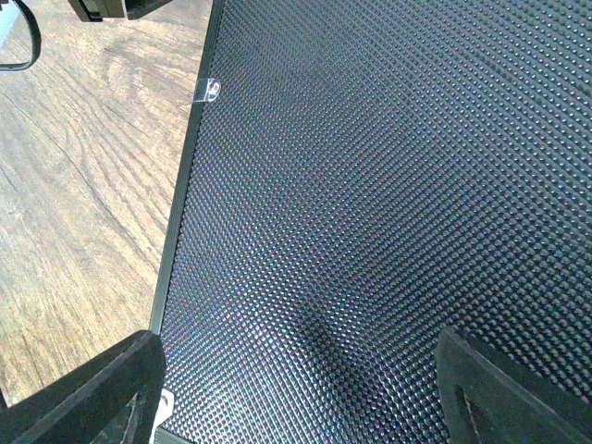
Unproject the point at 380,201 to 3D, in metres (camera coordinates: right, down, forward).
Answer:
(0.028, -0.007, 0.119)

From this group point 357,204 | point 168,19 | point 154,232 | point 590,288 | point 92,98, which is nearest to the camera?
point 590,288

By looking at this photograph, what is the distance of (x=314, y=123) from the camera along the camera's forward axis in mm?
135

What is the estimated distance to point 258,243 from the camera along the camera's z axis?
0.448 ft

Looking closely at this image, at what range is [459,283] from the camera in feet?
0.341

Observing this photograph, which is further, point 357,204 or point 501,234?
point 357,204

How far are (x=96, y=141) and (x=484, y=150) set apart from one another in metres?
0.299

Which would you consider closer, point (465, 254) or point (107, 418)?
point (107, 418)

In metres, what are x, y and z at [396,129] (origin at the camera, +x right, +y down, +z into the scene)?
(0.034, -0.031, 0.121)

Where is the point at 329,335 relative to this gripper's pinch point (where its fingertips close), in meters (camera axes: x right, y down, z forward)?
(0.010, 0.003, 0.023)

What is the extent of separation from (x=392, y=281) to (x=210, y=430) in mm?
84

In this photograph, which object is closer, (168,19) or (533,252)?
(533,252)

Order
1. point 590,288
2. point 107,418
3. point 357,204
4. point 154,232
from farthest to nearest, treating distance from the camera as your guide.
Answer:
point 154,232, point 357,204, point 590,288, point 107,418

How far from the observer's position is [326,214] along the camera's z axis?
4.98 inches

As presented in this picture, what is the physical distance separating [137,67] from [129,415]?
0.948 ft

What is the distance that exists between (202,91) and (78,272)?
197 millimetres

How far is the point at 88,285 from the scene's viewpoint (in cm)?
27.1

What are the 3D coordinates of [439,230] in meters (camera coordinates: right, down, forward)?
(0.044, 0.003, 0.109)

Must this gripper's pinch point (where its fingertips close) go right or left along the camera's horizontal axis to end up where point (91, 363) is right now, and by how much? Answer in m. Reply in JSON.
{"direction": "left", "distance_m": 0.042}

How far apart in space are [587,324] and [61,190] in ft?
1.178

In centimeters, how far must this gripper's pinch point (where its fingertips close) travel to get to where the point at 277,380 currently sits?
3.4

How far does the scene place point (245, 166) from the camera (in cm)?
14.6

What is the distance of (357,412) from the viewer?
4.29 inches

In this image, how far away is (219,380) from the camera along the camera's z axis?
0.132m

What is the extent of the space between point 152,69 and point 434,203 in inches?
10.24

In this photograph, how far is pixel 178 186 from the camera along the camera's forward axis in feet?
0.518

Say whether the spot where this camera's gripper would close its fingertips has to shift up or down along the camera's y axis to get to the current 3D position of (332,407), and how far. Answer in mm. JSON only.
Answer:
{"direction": "down", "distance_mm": 24}
